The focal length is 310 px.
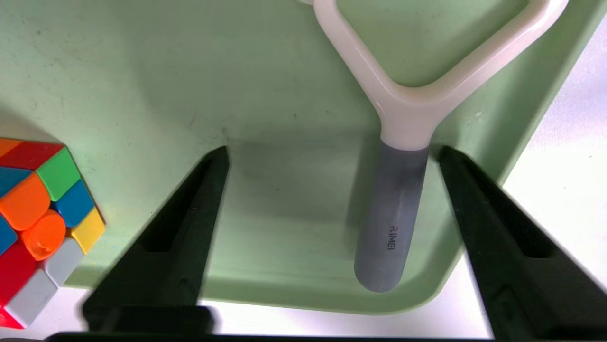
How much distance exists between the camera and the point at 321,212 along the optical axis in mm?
151

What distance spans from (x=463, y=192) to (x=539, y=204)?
0.072m

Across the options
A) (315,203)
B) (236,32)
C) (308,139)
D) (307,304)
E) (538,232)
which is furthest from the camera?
(307,304)

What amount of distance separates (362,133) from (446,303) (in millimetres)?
141

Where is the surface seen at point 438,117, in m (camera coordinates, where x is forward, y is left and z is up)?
(0.102, -0.044, 0.019)

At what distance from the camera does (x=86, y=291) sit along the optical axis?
0.225 m

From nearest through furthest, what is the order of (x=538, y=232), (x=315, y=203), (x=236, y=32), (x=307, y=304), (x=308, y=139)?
(x=538, y=232) → (x=236, y=32) → (x=308, y=139) → (x=315, y=203) → (x=307, y=304)

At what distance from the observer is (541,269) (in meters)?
0.069

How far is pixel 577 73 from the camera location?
0.336 feet

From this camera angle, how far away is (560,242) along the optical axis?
15.3cm

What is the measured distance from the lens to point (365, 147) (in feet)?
0.412

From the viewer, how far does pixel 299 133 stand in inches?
4.88

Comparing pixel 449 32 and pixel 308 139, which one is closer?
pixel 449 32

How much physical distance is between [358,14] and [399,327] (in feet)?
0.692

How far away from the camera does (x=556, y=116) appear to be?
0.112 metres

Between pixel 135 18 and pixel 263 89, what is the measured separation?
0.047 metres

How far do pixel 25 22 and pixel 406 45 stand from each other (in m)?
0.129

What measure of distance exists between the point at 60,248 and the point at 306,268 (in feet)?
0.396

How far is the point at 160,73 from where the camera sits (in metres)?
0.112

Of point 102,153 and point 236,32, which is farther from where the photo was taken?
point 102,153

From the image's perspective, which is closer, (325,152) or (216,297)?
(325,152)

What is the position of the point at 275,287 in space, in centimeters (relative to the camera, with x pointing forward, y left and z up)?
(19.3, 1.9, -7.1)

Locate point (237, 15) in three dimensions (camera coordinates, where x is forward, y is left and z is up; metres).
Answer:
(0.098, 0.022, 0.050)
